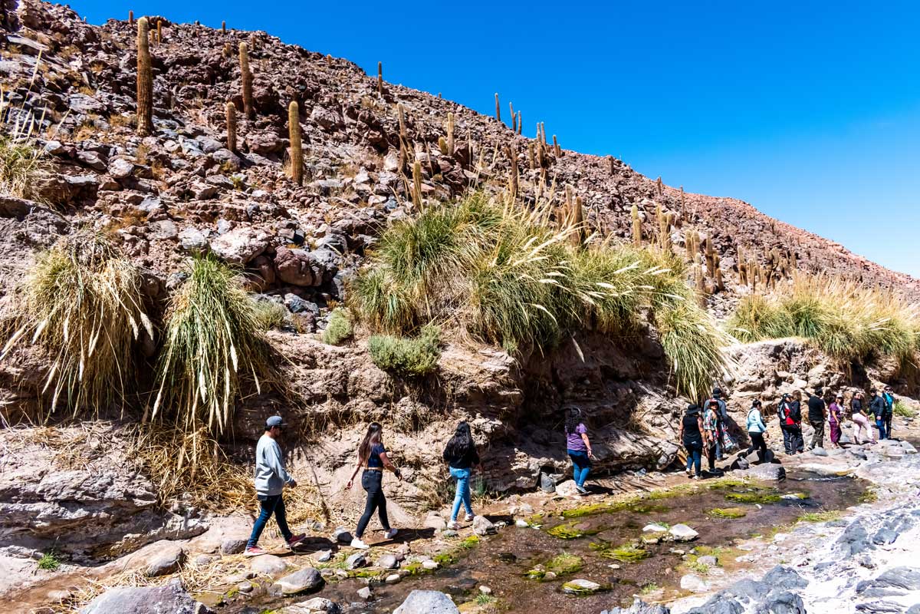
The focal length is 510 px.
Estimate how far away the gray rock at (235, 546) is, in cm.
544.9
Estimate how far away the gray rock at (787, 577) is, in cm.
400.4
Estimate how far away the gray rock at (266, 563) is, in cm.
507.4
